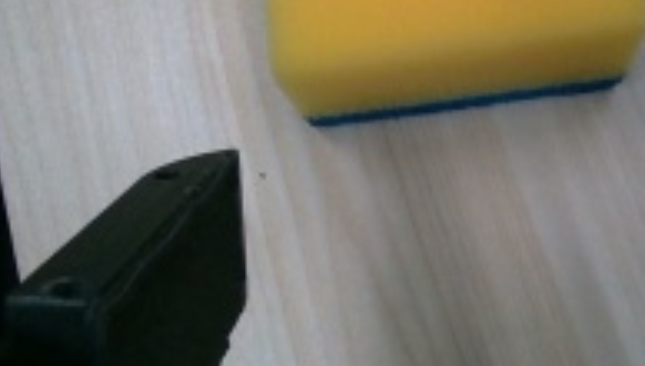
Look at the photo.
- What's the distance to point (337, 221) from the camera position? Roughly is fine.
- 6 inches
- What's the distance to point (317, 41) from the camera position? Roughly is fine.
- 5 inches
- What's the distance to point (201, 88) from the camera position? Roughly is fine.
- 7 inches
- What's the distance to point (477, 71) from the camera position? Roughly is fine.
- 5 inches
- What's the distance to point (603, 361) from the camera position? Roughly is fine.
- 6 inches
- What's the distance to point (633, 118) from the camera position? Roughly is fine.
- 6 inches
